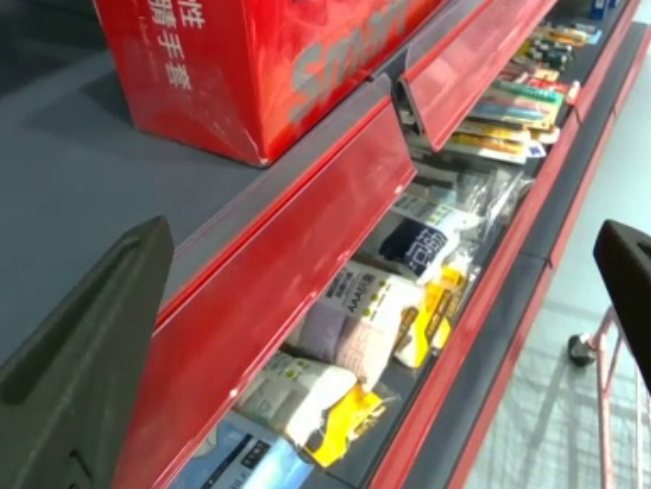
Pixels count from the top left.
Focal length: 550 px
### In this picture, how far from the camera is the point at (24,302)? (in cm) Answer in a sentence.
The distance from the camera to the point at (24,302) comes out to 16.6 cm.

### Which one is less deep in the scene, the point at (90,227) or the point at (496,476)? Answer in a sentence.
Of the point at (90,227) and the point at (496,476), the camera is closer to the point at (90,227).

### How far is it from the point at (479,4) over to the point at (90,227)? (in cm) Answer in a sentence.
From the point at (479,4) to the point at (90,227) it is 24.3 cm.

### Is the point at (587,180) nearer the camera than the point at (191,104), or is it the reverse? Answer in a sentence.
For the point at (587,180) versus the point at (191,104), closer to the camera is the point at (191,104).

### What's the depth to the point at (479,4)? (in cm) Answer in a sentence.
The depth at the point at (479,4) is 31.4 cm.

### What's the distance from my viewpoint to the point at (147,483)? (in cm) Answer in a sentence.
From where the picture was taken, the point at (147,483) is about 15.3 cm away.

